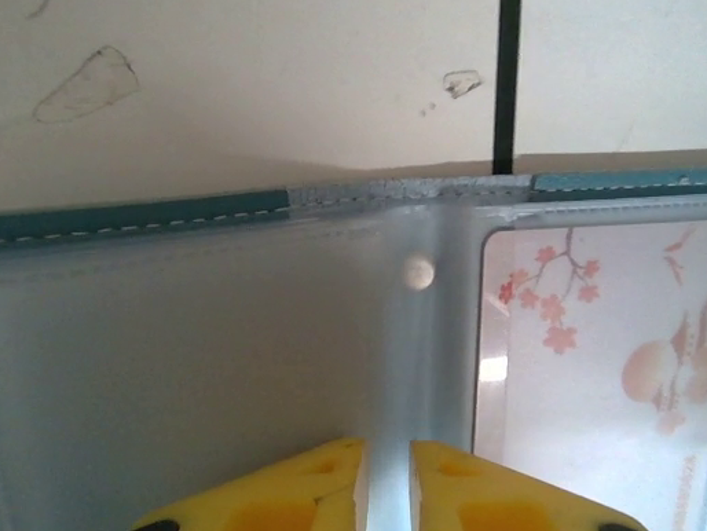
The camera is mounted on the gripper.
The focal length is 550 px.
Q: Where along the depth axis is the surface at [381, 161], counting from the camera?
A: Looking through the camera, the surface at [381, 161] is about 9.0 centimetres away.
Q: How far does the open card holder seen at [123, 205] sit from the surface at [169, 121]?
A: The distance separating the surface at [169, 121] and the open card holder seen at [123, 205] is roughly 1.5 centimetres.
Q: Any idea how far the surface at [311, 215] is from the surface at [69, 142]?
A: In the real scene, the surface at [311, 215] and the surface at [69, 142] are separated by 3.7 centimetres, point to point.
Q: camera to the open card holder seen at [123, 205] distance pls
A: The open card holder seen at [123, 205] lies at roughly 8.5 centimetres from the camera.
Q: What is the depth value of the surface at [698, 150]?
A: Looking through the camera, the surface at [698, 150] is about 10.0 centimetres away.
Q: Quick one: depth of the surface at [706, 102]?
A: From the viewpoint of this photo, the surface at [706, 102] is 9.8 centimetres away.
